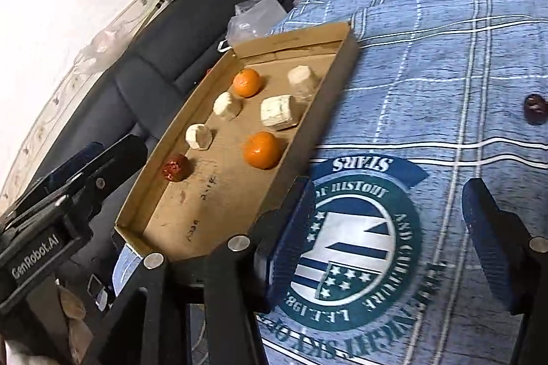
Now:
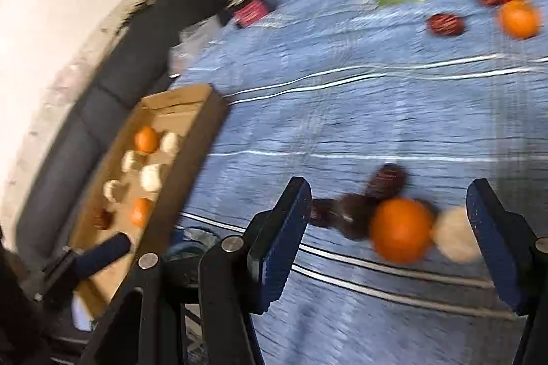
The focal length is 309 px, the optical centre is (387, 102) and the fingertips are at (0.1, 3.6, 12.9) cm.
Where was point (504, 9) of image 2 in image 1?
out of view
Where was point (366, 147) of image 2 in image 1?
[542, 69]
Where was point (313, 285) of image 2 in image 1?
[538, 172]
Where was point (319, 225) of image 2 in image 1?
[536, 119]
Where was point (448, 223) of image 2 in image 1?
out of view
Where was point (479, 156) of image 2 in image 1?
out of view
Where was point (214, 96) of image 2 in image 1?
[351, 36]
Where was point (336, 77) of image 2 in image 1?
[489, 23]
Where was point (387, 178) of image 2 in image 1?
out of view
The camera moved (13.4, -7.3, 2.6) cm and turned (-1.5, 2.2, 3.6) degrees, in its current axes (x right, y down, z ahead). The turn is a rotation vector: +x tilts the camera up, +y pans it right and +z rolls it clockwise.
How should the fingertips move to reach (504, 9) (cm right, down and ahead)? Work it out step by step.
Match in image 1: out of view, so can't triangulate
Depth ~ 22.0 cm
Right of the camera ~ 9.1 cm
Down from the camera ~ -7.3 cm
From the fingertips = (right, down, depth) - fingertips = (9.1, -7.3, 22.0) - (0.1, 3.6, 12.9) = (9.0, -10.9, 9.1) cm
Would the fingertips close on that exact spot? no
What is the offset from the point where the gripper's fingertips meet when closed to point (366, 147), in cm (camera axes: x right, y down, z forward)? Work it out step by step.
Match in image 1: (542, 69)
Lens distortion: too large to triangulate
Depth ~ 21.2 cm
Right of the camera = (x - centre x) * depth / focal length = (366 - 387) * 21.2 / 309 = -1.4 cm
Down from the camera = (y - centre y) * depth / focal length = (147 - 102) * 21.2 / 309 = 3.1 cm
From the fingertips = (right, down, depth) - fingertips = (-1.4, 3.1, 21.2) - (0.1, 3.6, 12.9) = (-1.5, -0.5, 8.3) cm
Would the fingertips close on that exact spot? no
